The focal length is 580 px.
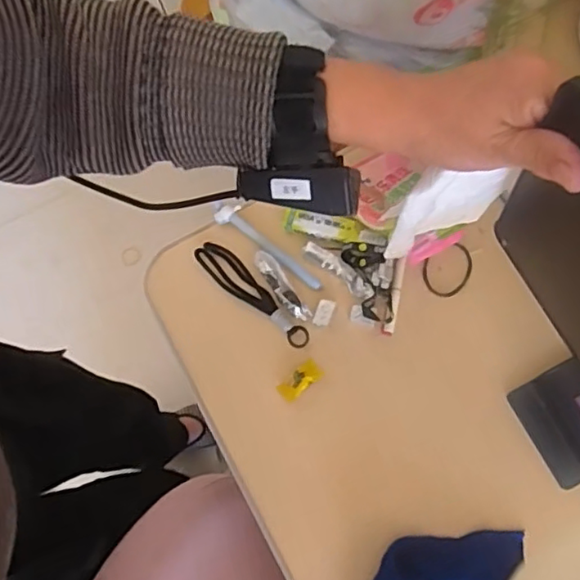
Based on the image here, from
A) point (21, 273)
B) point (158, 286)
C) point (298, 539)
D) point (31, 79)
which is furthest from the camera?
point (21, 273)

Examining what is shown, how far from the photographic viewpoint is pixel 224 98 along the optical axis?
12.19 inches

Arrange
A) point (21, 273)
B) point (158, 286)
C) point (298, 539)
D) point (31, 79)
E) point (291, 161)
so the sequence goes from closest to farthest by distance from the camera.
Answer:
point (31, 79)
point (291, 161)
point (298, 539)
point (158, 286)
point (21, 273)

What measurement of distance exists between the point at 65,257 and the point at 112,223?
16.4cm

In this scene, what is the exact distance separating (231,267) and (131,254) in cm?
83.1

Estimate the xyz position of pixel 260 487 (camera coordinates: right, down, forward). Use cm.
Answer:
(-2.8, 19.9, 60.0)

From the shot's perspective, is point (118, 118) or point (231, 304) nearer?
point (118, 118)

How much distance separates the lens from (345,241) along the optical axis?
0.609 meters

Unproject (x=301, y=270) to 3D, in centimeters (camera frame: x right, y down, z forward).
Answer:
(1.4, -2.1, 61.7)

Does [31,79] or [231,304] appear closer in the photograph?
[31,79]

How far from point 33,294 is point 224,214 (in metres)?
1.036

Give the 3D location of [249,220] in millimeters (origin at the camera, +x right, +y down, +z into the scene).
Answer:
(-42, -76, 638)

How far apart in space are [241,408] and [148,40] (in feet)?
1.316

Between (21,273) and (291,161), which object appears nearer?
(291,161)

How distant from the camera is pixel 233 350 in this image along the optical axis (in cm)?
61.8

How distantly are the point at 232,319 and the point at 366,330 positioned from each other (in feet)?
0.460

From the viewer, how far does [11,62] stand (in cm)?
29.0

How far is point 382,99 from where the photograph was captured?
304mm

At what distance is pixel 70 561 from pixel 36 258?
1.051 metres

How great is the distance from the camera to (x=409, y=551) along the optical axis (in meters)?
0.508

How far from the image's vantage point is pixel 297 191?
0.344 metres

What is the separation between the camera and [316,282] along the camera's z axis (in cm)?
61.4

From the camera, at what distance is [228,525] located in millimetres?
620
